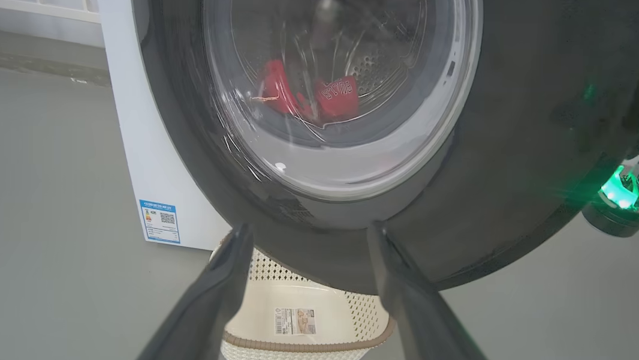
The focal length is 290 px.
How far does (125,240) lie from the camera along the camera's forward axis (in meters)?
0.575

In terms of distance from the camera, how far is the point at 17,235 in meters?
0.515

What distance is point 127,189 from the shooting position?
678mm

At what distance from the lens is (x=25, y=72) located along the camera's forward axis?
100.3cm

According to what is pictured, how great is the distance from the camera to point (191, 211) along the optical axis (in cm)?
54.3

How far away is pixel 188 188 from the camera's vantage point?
51.3cm

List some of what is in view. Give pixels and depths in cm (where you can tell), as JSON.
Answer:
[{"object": "glass", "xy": [316, 98]}, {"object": "door", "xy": [311, 230]}, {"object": "white railing", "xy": [39, 8], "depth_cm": 102.1}, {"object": "cream basket", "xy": [298, 348]}]

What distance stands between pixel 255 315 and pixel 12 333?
0.371 meters

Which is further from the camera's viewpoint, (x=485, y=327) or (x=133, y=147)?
(x=485, y=327)

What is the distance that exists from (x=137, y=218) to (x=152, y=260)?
0.123 m

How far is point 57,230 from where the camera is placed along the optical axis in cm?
54.8

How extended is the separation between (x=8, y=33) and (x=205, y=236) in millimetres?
1319

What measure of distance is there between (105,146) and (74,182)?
0.162m

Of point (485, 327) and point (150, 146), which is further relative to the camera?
point (485, 327)

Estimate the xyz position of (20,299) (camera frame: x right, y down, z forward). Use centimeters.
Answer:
(-48.9, 19.3, 42.9)

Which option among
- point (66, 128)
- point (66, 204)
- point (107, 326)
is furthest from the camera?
point (66, 128)

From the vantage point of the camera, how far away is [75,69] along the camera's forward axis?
3.426 feet

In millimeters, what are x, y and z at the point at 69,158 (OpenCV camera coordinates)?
(-634, -57, 715)
